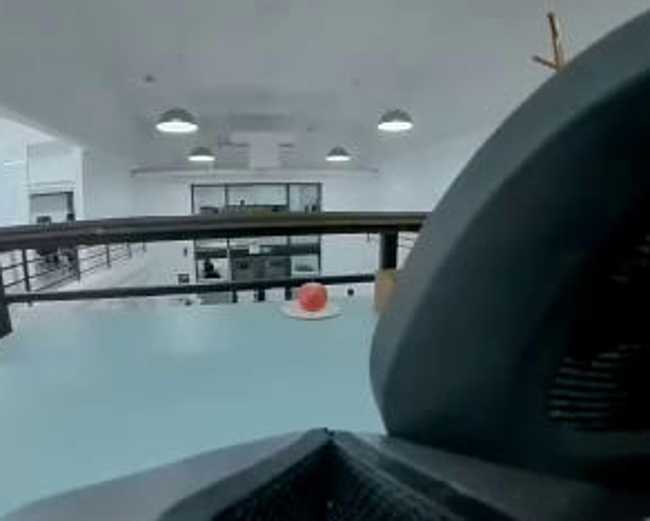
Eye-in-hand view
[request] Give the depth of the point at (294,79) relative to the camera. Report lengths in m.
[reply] 5.50 m.
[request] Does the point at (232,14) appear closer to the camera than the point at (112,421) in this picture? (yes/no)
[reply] No.
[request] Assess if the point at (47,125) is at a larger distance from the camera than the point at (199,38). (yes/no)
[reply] No.
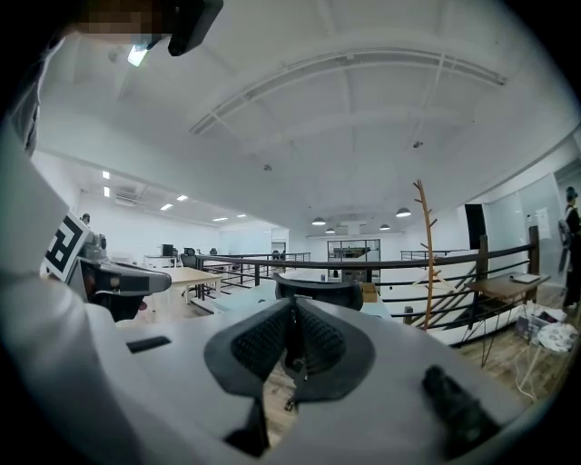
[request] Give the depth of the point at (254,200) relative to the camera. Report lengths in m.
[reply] 4.15 m.
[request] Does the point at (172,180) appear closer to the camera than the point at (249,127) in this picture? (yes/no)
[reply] Yes.
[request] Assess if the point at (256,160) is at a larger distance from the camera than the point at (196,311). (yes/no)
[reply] Yes.
